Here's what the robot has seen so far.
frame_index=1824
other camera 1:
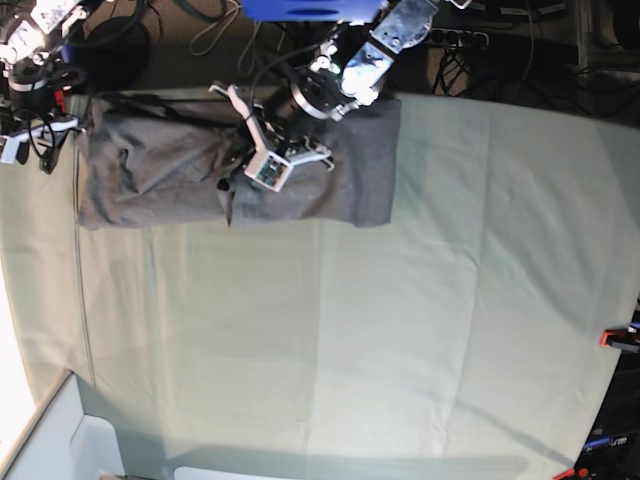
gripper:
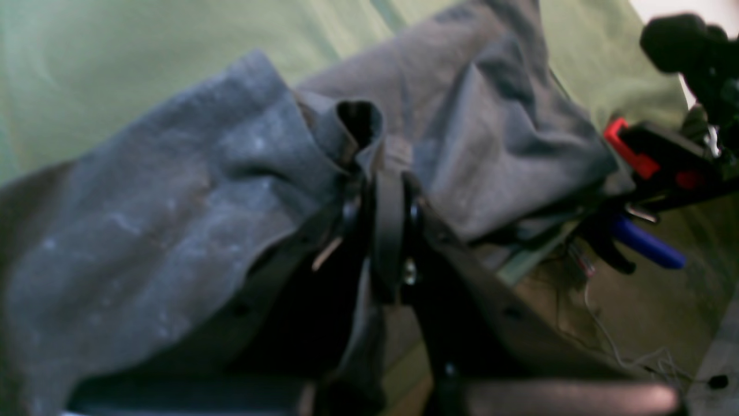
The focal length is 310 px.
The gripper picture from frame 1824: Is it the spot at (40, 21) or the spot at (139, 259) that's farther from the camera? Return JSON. {"answer": "spot at (40, 21)"}
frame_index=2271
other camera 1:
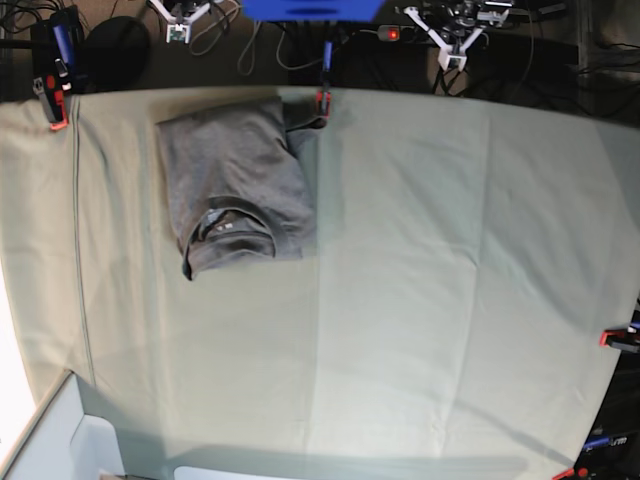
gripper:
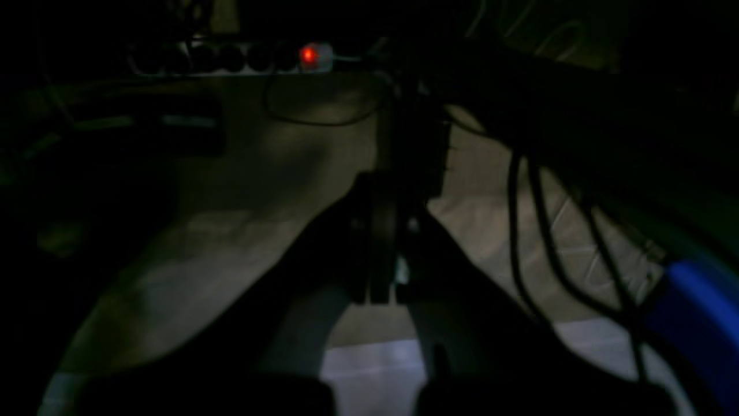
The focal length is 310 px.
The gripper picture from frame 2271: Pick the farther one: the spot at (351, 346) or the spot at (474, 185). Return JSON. {"answer": "spot at (351, 346)"}
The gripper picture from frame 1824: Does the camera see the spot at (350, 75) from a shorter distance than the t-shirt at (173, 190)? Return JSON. {"answer": false}
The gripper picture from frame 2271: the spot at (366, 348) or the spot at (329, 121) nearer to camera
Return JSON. {"answer": "spot at (329, 121)"}
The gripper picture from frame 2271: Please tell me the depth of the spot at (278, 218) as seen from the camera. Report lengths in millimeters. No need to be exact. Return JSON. {"answer_mm": 642}
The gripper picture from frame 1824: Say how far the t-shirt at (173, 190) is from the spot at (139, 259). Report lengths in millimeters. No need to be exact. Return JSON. {"answer_mm": 34}
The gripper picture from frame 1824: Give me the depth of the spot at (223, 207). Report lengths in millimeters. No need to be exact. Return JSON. {"answer_mm": 154}
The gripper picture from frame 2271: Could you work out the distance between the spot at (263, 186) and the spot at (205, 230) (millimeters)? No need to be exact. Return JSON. {"answer_mm": 154}
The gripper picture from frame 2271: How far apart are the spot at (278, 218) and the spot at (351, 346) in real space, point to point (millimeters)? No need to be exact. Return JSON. {"answer_mm": 404}
